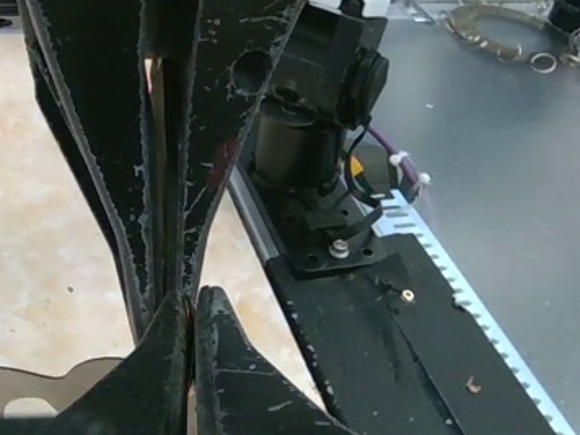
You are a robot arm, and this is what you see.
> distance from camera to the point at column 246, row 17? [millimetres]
About 117mm.
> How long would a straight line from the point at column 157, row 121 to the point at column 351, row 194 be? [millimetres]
I get 400mm.
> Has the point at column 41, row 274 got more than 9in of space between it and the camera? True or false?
True
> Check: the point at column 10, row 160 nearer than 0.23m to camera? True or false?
False
